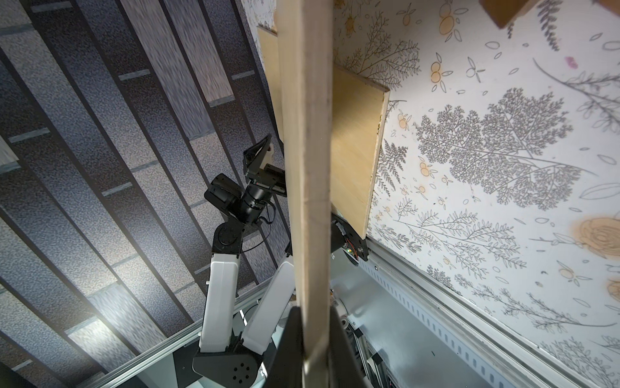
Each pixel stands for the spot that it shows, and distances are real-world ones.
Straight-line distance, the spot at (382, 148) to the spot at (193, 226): 647 mm.
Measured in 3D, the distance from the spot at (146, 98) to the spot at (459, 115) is 720 mm.
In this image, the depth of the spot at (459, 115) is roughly 199 mm.
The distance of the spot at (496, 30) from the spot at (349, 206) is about 334 mm.
